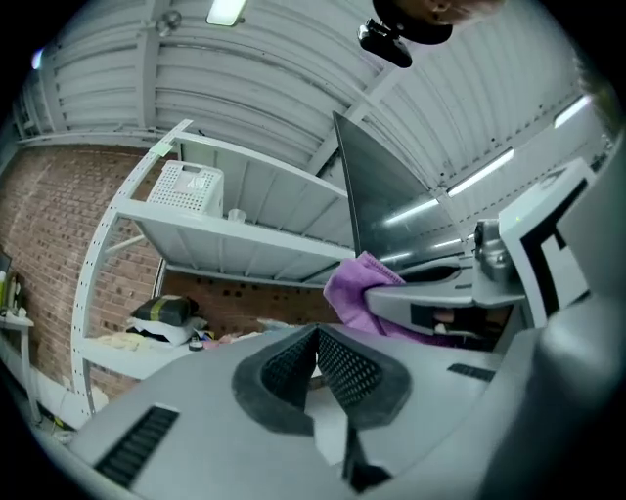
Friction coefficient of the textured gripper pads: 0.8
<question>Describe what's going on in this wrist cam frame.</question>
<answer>A fisheye view looks past a gripper with dark textured pads toward white metal shelving, a brick wall and a white corrugated ceiling. On the right, another gripper holds a purple cloth in front of a large dark screen. A white basket sits on the upper shelf, with a pile of soft-looking items lower down.</answer>
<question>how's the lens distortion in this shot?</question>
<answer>Strong fisheye, with dark corners</answer>
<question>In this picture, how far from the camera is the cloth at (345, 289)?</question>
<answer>The cloth at (345, 289) sits about 15.2 cm away.</answer>
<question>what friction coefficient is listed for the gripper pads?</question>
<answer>0.8</answer>
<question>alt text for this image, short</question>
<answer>Fisheye gripper view of purple cloth by a dark screen</answer>
